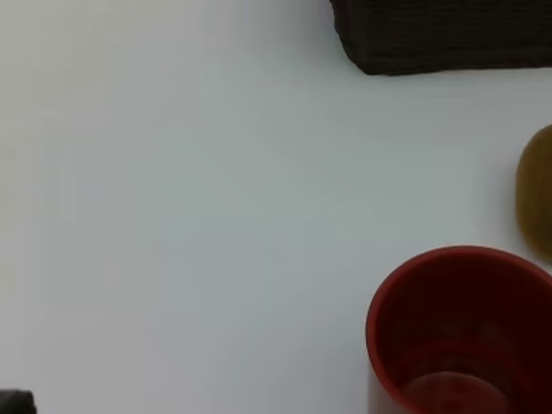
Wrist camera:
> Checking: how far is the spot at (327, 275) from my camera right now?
about 456 millimeters
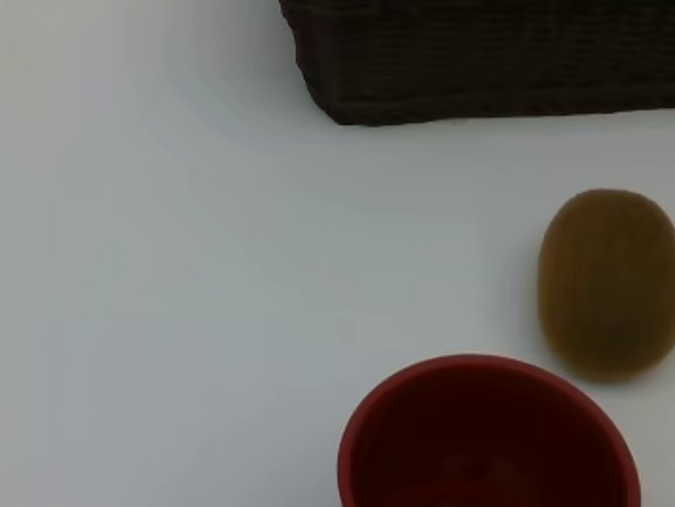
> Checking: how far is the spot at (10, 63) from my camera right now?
about 586 millimeters
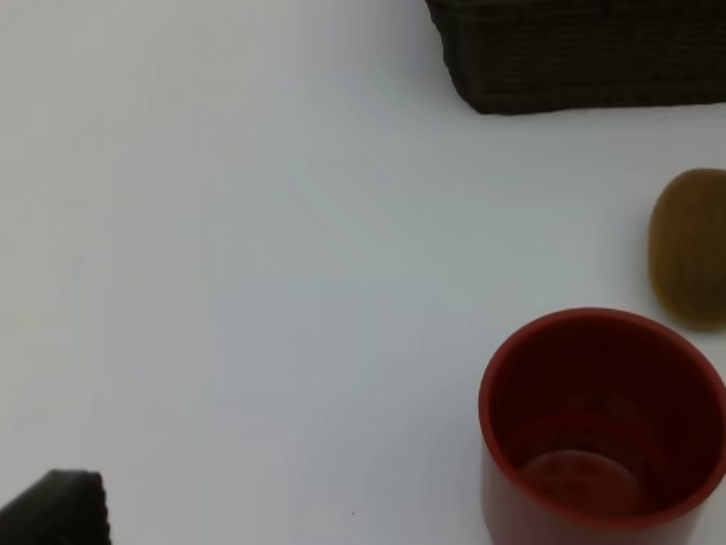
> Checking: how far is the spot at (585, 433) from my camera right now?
about 395 millimeters
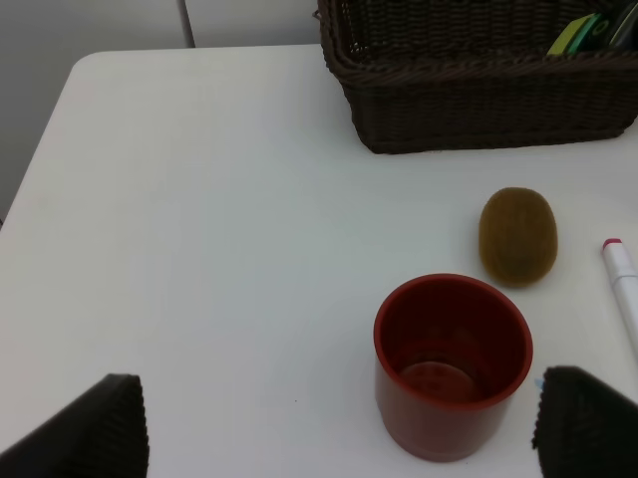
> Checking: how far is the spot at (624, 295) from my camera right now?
about 427 millimeters
